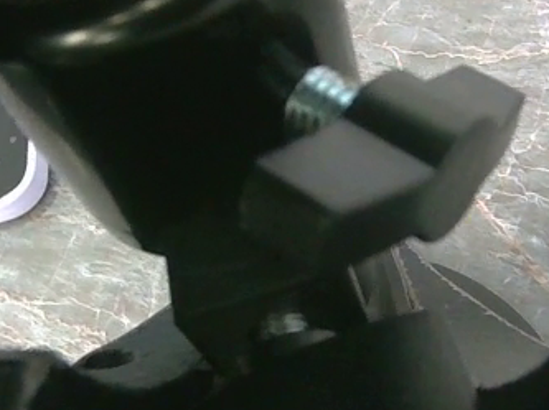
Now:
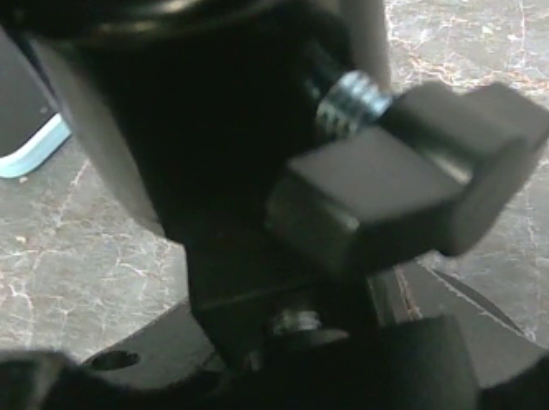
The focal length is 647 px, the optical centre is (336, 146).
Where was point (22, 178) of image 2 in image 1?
hidden
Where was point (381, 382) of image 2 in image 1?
on the gripper
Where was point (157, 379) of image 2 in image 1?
on the gripper
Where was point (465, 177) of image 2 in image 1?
moved
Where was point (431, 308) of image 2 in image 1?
on the gripper
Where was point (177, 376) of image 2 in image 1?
on the gripper
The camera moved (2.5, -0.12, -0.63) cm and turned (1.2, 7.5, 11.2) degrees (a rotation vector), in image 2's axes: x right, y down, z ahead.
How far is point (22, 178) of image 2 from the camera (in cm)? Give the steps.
Same point in image 1: hidden, so can't triangulate
Depth by eye: about 25.1 cm
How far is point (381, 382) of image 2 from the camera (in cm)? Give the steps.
Same point in image 1: it moves with the camera, so can't triangulate
Depth by eye: about 6.6 cm
